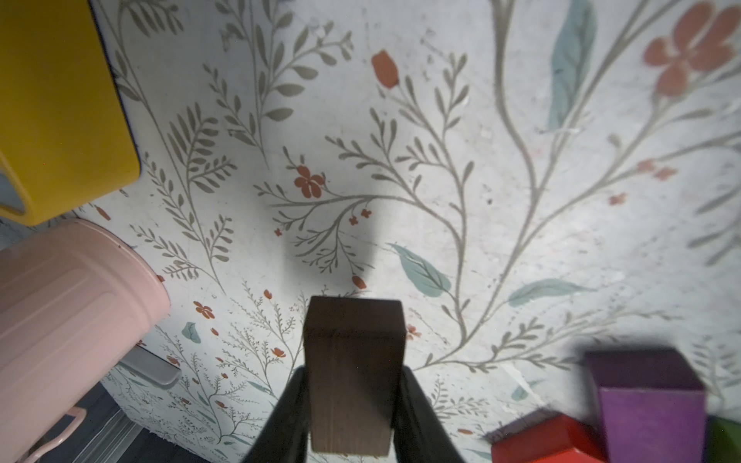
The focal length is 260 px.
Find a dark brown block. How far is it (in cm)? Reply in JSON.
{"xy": [353, 330], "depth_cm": 7.4}
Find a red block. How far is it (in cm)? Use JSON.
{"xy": [559, 441], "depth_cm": 12.8}
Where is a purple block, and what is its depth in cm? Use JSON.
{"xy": [649, 388], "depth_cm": 9.4}
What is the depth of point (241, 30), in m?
0.082
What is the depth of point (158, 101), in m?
0.105
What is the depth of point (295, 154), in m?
0.100
